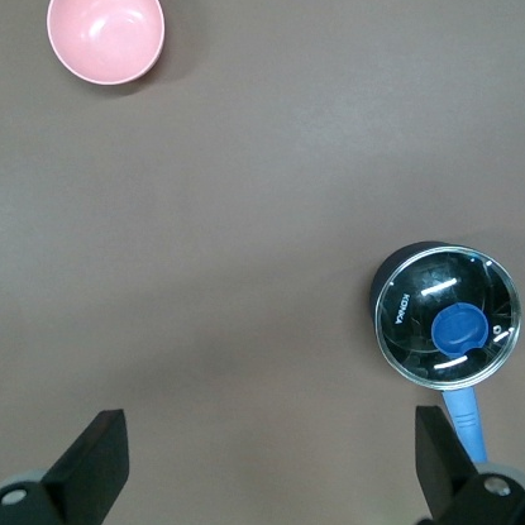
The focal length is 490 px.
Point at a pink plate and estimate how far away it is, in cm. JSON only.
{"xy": [105, 14], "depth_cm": 59.5}
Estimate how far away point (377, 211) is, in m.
0.641
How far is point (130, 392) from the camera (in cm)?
67.1
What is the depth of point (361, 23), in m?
0.614
